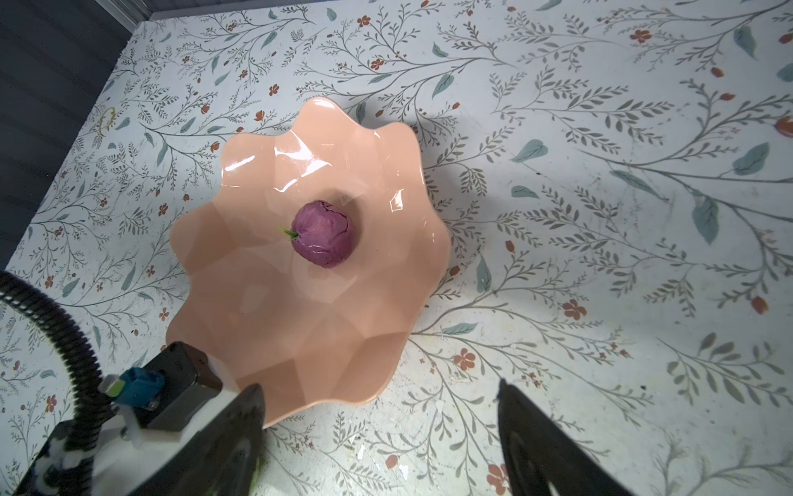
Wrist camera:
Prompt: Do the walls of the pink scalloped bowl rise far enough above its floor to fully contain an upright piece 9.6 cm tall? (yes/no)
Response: no

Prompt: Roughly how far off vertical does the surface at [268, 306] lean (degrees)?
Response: 66

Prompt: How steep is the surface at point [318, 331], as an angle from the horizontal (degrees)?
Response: 28

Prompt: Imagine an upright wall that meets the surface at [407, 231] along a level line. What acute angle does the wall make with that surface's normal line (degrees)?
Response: 41

